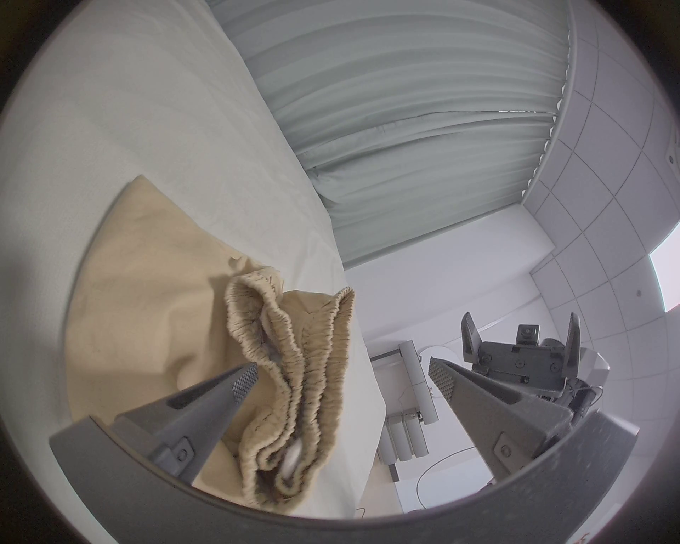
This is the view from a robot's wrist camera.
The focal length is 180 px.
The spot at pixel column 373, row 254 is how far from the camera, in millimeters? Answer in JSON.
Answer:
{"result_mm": 2040}
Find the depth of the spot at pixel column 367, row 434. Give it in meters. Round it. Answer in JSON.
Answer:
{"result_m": 0.42}
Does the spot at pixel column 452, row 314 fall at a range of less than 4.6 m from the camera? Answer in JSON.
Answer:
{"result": true}
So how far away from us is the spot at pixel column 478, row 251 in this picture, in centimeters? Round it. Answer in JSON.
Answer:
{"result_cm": 179}
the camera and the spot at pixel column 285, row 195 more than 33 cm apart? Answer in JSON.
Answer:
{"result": true}
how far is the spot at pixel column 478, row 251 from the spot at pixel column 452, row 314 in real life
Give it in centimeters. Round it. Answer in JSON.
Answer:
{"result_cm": 93}
